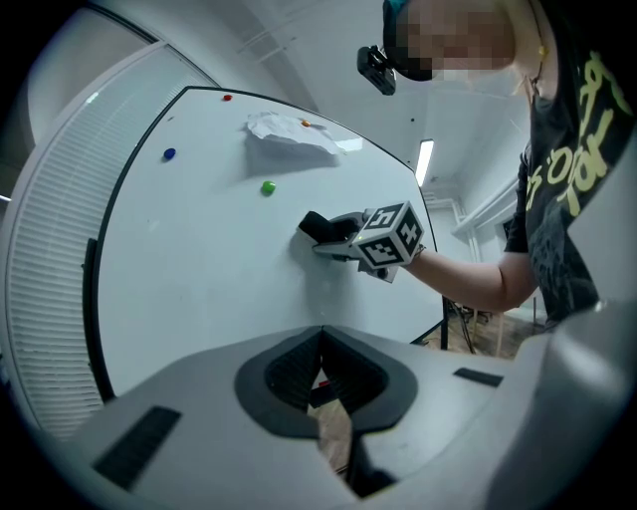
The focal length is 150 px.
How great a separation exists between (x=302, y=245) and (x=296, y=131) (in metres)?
0.312

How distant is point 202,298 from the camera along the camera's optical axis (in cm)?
21.3

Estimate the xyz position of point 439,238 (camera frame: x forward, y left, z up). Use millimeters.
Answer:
(2863, -2728, 415)

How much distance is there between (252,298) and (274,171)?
0.932 ft

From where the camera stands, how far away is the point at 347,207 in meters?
0.403

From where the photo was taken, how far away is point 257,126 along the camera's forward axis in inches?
11.33

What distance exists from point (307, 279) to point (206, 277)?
189 millimetres

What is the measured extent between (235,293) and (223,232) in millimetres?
113

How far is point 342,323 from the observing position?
1.058ft

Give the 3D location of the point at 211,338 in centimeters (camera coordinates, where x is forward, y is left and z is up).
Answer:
(20.4, 18.1, -13.8)

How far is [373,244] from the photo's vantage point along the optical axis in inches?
7.91

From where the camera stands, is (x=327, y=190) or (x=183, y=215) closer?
(x=183, y=215)

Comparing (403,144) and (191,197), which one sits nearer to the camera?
(191,197)

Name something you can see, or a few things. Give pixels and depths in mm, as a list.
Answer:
- eraser (316, 226): 309 mm
- crumpled paper sheet (290, 134): 313 mm
- whiteboard (200, 270): 219 mm

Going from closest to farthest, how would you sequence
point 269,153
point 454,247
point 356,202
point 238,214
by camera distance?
point 238,214
point 269,153
point 356,202
point 454,247

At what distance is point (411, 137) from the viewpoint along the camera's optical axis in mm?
1951

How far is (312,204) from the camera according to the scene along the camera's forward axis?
1.153 feet

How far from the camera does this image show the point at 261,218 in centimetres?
28.8
